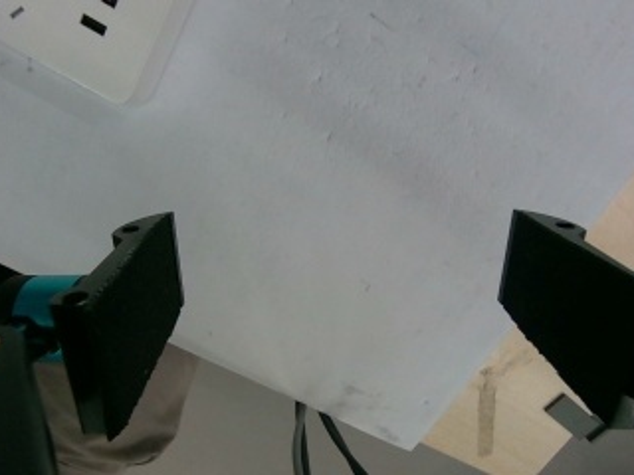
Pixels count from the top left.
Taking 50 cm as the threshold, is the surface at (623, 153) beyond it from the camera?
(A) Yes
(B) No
(B)
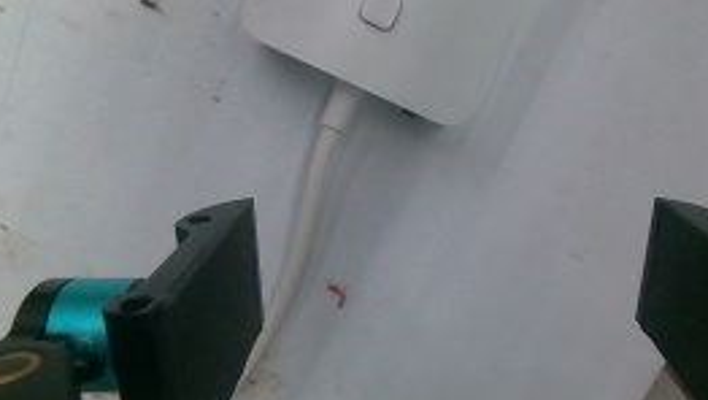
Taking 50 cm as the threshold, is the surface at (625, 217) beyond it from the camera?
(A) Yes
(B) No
(B)
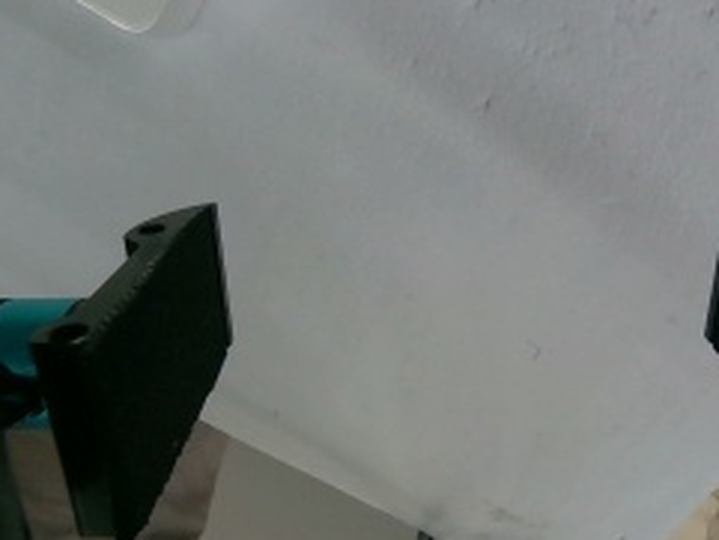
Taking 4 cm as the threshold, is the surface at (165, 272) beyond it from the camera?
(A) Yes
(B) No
(A)
